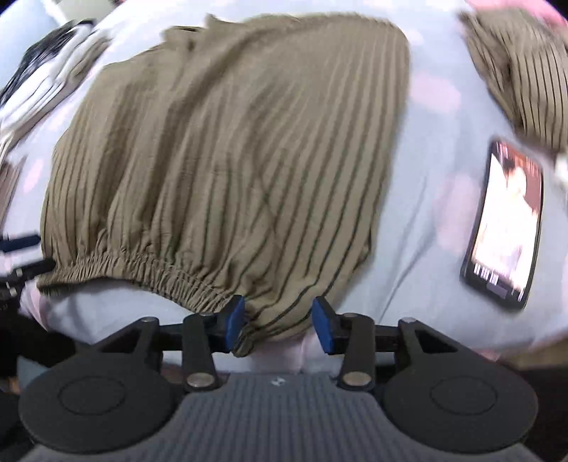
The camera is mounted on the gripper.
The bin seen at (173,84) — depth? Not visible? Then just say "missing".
missing
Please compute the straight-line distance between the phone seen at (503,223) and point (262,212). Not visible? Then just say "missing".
21 cm.
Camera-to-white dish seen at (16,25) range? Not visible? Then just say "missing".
missing
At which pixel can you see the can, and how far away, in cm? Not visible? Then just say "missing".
missing
